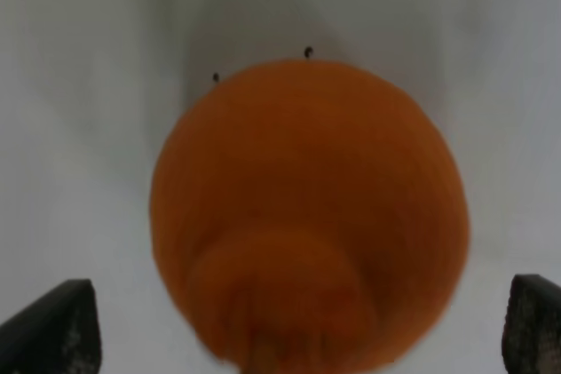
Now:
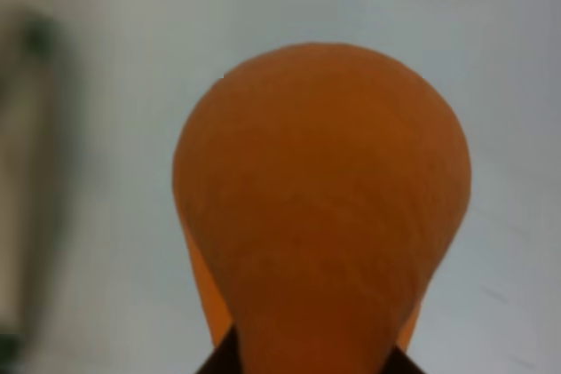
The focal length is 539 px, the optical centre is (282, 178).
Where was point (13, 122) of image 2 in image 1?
out of view
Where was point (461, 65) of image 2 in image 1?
out of view
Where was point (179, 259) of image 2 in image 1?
out of view
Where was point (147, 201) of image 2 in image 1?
out of view
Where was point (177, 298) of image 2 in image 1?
out of view
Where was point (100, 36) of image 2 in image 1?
out of view
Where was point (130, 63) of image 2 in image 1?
out of view
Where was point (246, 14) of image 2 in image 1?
out of view
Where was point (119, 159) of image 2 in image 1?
out of view
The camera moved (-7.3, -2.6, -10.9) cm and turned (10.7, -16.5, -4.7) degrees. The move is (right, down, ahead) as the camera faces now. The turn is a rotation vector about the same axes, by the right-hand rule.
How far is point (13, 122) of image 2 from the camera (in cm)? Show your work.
Same point in image 1: out of view, so can't triangulate
Depth ≈ 30.7 cm
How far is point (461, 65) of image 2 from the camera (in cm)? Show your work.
Same point in image 1: out of view, so can't triangulate
Depth ≈ 23.8 cm
